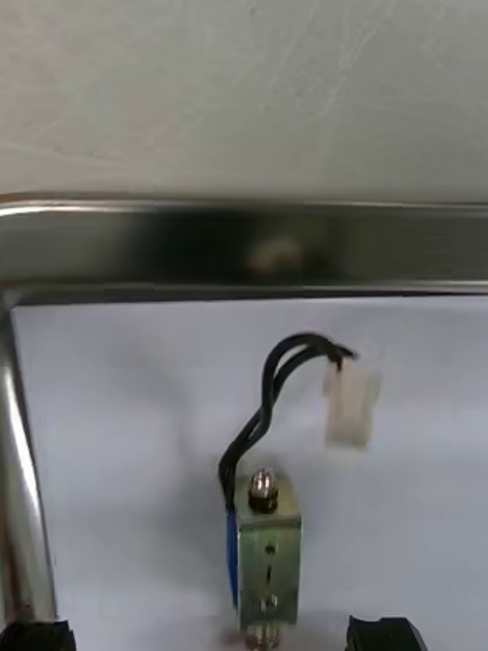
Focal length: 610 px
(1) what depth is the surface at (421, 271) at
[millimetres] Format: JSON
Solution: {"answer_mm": 88}
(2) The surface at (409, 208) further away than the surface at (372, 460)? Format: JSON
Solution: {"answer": false}
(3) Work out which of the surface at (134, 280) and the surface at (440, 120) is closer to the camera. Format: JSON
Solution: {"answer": "surface at (134, 280)"}
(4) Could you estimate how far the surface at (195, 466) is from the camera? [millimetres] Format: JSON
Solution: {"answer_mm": 129}
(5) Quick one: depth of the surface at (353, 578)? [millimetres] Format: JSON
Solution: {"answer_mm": 148}
